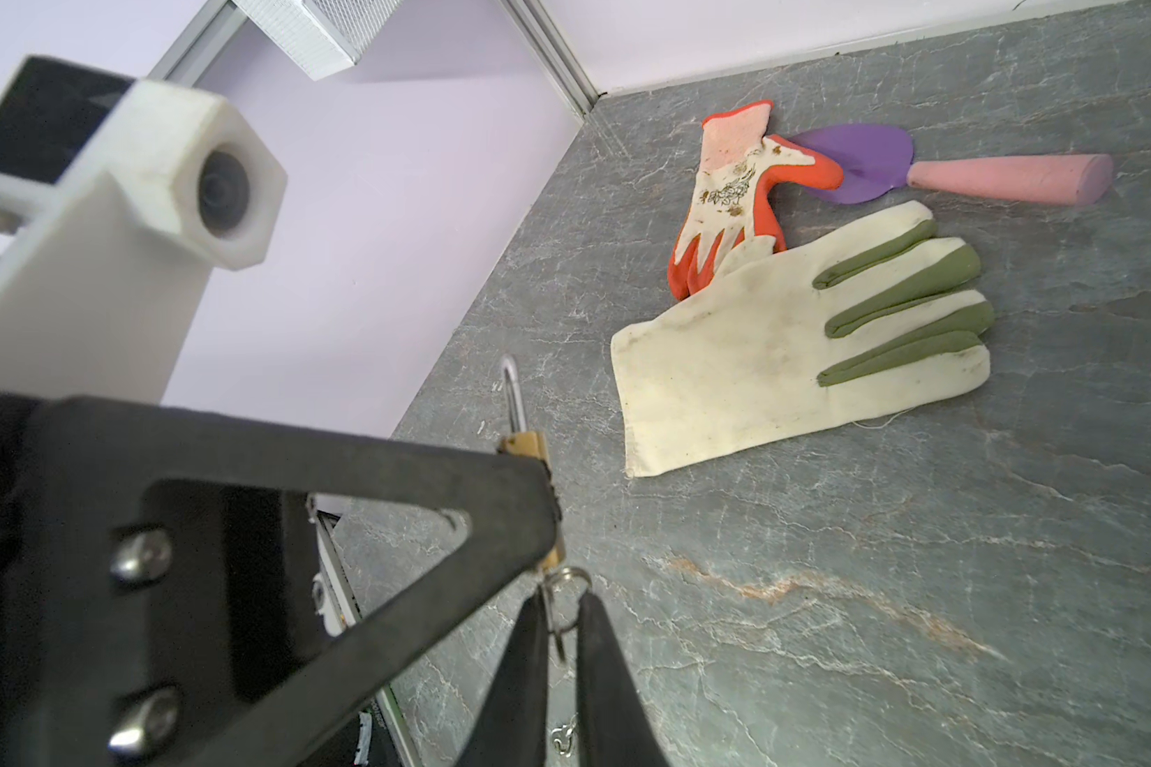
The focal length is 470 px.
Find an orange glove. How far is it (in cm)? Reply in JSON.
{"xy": [750, 162], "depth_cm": 42.7}
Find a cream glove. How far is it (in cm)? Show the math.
Pixel: (829, 333)
Opposite edges: (769, 236), (819, 430)
Span in the image = √((819 − 769)² + (430 − 236)²) = 200 px
True span ≈ 14.9 cm
Distance from the camera = focal length × true span ÷ span in the image = 470 × 14.9 ÷ 200 = 35.0 cm
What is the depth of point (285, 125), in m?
0.541
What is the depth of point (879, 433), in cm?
29.1
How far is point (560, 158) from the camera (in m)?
0.704
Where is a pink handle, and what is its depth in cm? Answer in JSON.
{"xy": [1043, 179], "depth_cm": 26.7}
